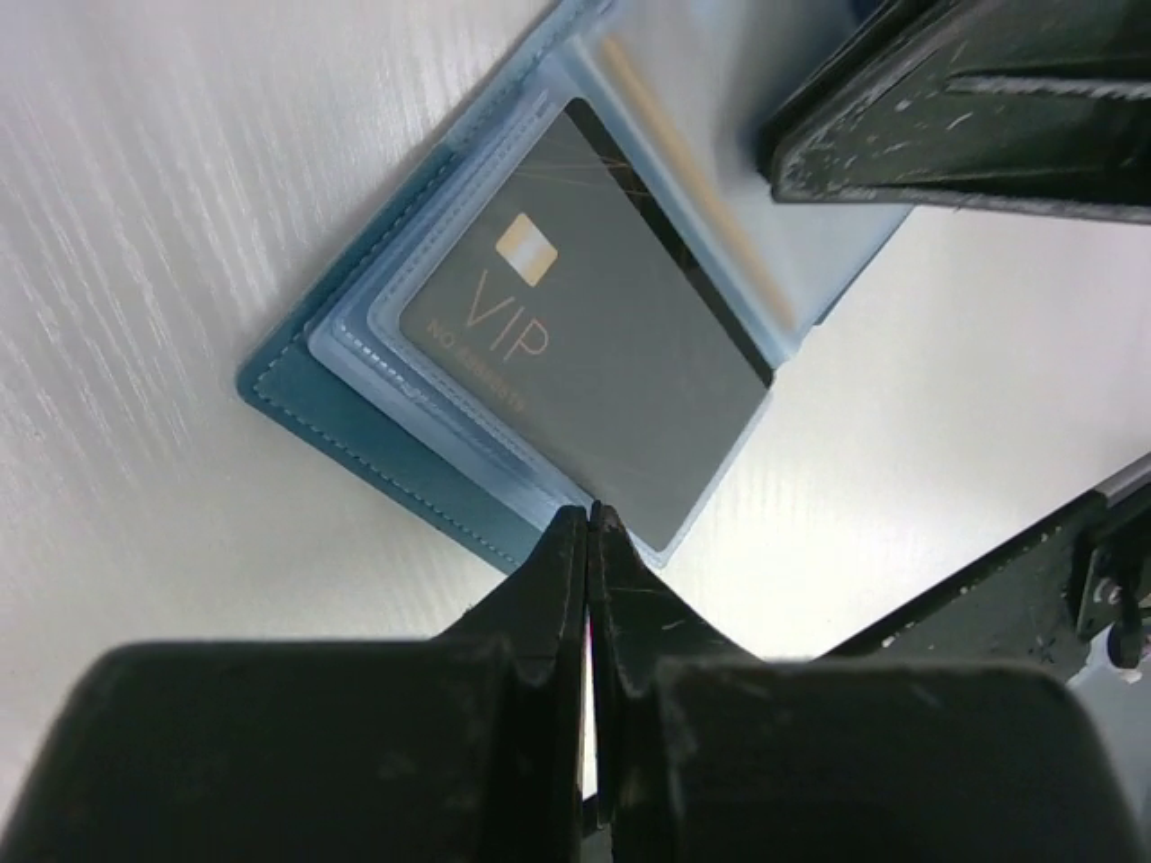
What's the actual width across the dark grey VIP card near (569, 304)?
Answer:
Around 5.4 cm.
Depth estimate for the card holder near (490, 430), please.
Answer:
Around 14.5 cm.
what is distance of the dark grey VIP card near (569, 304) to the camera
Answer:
Around 14.4 cm.
